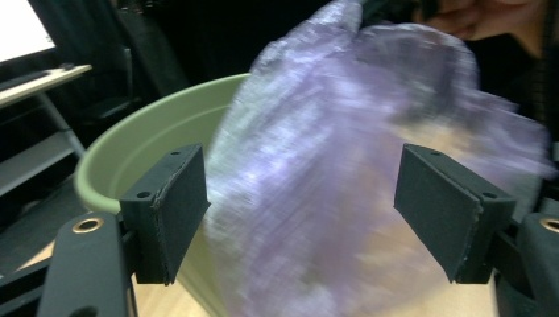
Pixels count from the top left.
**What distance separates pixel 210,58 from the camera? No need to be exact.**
1.40 meters

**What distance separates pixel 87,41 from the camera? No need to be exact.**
2.08 meters

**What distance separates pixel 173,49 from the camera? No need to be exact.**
1.44 meters

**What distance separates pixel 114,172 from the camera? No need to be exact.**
0.25 meters

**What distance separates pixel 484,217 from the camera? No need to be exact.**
0.07 meters

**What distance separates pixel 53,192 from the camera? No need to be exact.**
1.94 meters

